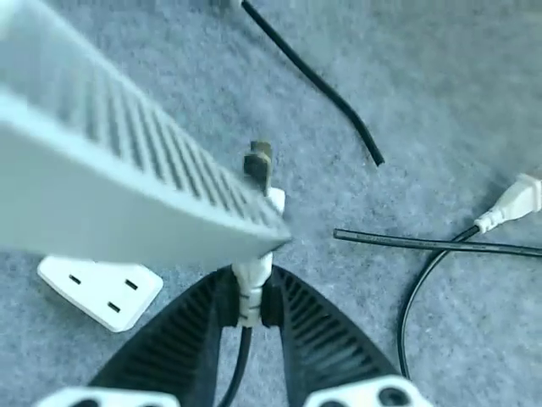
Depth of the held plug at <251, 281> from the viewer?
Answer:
11.9 centimeters
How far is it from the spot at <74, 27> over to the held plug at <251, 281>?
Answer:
19.6 centimeters
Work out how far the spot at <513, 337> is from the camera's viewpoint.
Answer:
20.6 centimeters
